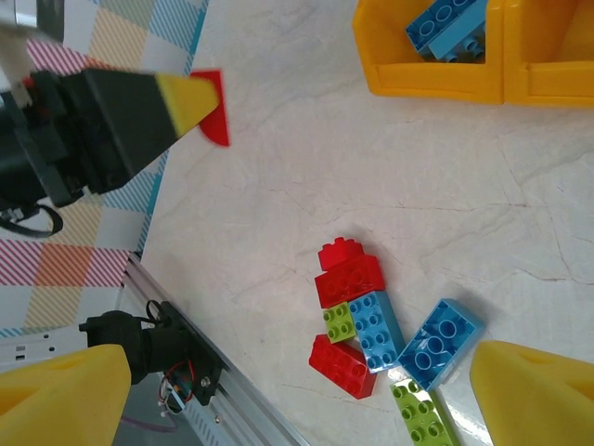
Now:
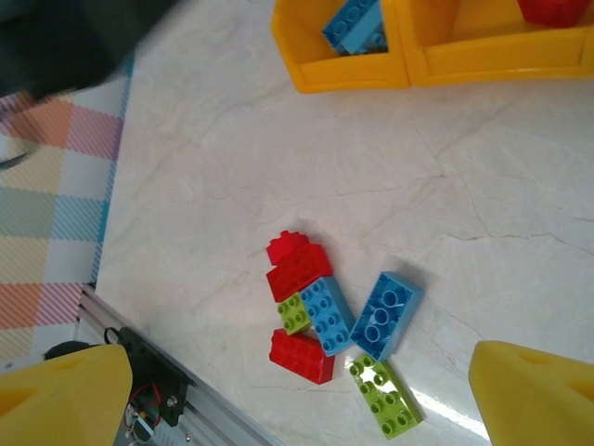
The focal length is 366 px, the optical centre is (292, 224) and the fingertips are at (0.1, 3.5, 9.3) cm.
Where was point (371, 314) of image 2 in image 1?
[424, 339]
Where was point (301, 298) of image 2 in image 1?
[349, 309]
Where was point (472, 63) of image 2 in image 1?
[586, 88]
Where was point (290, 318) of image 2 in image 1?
[335, 327]
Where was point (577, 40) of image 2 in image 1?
out of view
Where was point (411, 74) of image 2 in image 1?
[506, 91]
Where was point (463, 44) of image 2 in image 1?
[576, 64]
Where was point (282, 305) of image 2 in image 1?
[328, 312]
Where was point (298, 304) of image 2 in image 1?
[345, 314]
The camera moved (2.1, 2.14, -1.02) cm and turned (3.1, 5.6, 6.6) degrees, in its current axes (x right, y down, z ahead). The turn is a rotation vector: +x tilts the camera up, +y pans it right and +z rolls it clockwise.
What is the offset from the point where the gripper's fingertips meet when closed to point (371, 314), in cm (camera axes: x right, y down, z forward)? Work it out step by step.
Match in image 1: (424, 339)
Lens distortion: small
Without the rotation = (424, 339) rotated by (-3.1, -5.6, -6.6) degrees = (400, 343)
Disparity in x = 400 - 371 = 29 px
Pixels from centre = 400 - 292 = 108 px
Depth = (focal length × move right - pixels from centre × move ahead) / disparity = (366 × 2.1 - 108 × (-1.02)) / 29 = (768.6 - (-110.16)) / 29 = 878.76 / 29 = 30.3 cm
Right of the camera = (x - centre x) × depth / focal length = (371 - 292) × 30.3 / 366 = 6.5 cm
Down from the camera = (y - centre y) × depth / focal length = (314 - 224) × 30.3 / 366 = 7.5 cm
From the fingertips = (right, down, depth) - fingertips = (6.5, 7.5, 30.3) - (0.1, 3.5, 9.3) = (6.4, 4.0, 21.0) cm
If I closed now, would that point be between the fingertips? no
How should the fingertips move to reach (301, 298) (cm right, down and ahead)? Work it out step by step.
Match in image 1: (349, 309)
Lens distortion: small
Without the rotation = (349, 309) rotated by (-3.1, -5.6, -6.6) degrees = (324, 324)
Disparity in y = 324 - 298 = 26 px
Pixels from centre = 324 - 224 = 100 px
Depth = (focal length × move down - pixels from centre × move ahead) / disparity = (366 × 2.14 - 100 × (-1.02)) / 26 = (783.24 - (-102)) / 26 = 885.24 / 26 = 34.0 cm
Right of the camera = (x - centre x) × depth / focal length = (301 - 292) × 34.0 / 366 = 0.8 cm
Down from the camera = (y - centre y) × depth / focal length = (298 - 224) × 34.0 / 366 = 6.9 cm
From the fingertips = (right, down, depth) - fingertips = (0.8, 6.9, 34.0) - (0.1, 3.5, 9.3) = (0.7, 3.4, 24.7) cm
If I closed now, would that point be between the fingertips? no
